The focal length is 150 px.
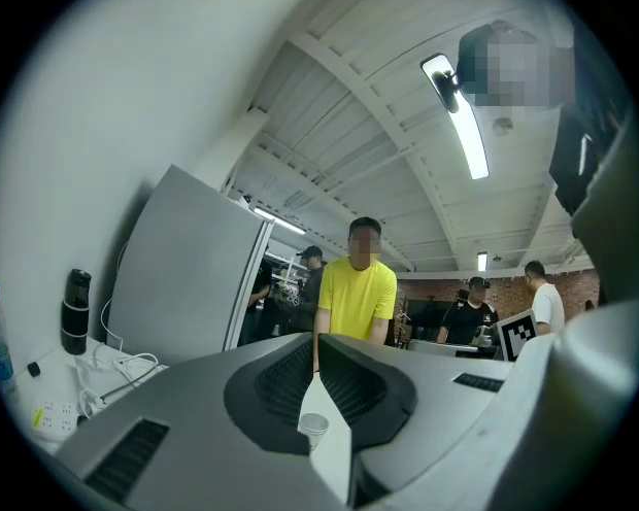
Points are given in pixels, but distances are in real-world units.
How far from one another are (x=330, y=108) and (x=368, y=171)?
0.806 metres

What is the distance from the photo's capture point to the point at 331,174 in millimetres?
2133

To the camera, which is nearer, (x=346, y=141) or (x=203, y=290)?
(x=203, y=290)

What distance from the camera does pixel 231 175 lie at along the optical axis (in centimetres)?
138.5

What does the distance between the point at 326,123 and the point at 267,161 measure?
39.34 inches

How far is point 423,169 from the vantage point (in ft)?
4.766

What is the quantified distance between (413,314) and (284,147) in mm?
4729

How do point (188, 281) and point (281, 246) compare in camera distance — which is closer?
point (188, 281)

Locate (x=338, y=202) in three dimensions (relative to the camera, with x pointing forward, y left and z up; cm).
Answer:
(268.7, -34.1, 95.0)

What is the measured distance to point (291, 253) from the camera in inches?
171.88

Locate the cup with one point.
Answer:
(313,426)

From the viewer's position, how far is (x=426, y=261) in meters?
3.769

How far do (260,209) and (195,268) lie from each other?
8.300 ft

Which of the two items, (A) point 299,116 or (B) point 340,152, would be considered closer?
(A) point 299,116

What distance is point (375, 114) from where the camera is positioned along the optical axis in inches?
40.81

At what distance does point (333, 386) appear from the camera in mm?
86

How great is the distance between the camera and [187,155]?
674 mm

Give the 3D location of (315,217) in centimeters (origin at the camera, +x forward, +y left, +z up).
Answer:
(339.9, 8.0, 83.7)
